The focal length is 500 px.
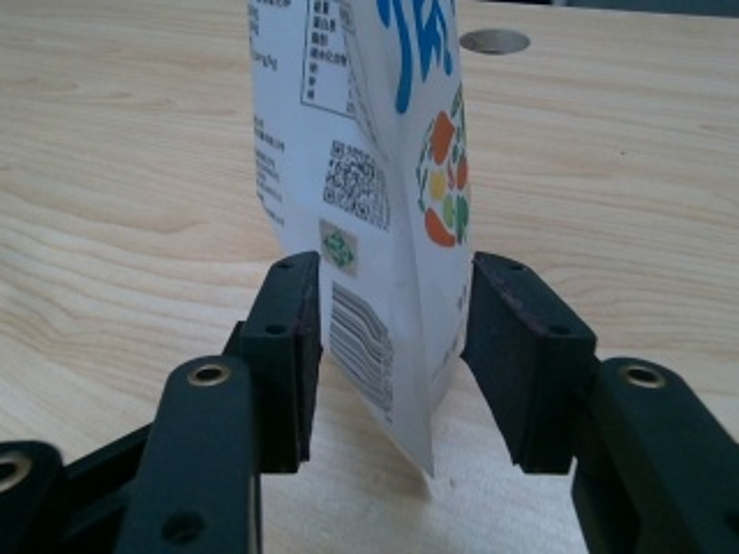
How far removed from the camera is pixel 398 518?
0.131 metres

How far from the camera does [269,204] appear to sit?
5.04 inches

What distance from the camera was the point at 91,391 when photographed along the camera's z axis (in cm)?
16.4

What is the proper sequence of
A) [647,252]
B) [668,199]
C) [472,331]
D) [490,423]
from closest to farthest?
[472,331] < [490,423] < [647,252] < [668,199]

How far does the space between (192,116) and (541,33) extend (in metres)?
0.250

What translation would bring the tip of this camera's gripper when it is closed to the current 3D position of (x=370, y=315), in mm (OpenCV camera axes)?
(-5, 3, 8)

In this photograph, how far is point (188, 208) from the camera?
0.234 m

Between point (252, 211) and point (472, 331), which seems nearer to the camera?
point (472, 331)

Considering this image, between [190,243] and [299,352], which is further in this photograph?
[190,243]

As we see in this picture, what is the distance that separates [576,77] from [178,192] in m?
0.243

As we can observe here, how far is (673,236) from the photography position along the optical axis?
204 millimetres

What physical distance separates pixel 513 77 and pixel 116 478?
1.036ft

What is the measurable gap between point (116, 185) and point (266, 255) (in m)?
0.103

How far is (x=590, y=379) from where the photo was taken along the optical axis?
0.247ft

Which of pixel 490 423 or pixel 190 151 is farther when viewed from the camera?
pixel 190 151

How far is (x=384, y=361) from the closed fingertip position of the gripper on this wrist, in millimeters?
18

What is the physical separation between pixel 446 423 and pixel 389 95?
103 millimetres

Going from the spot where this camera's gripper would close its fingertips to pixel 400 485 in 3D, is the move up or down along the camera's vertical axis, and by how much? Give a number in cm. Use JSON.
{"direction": "down", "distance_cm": 5.1}

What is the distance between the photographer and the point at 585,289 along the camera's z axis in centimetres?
18.6

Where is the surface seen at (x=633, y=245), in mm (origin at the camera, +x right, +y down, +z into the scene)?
(105, -12, 201)

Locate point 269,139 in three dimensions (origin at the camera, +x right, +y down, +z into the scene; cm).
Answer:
(-2.2, -3.0, 11.0)

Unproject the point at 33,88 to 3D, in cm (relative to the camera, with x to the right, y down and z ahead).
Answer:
(-23.7, -13.3, 34.5)

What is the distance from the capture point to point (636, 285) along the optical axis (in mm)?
187

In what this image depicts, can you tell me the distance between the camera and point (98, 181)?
25.5cm

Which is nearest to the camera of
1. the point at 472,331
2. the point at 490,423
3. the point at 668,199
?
the point at 472,331

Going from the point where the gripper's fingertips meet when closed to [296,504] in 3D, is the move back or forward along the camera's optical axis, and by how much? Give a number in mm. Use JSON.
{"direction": "forward", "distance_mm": 22}

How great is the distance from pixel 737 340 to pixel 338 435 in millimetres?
134
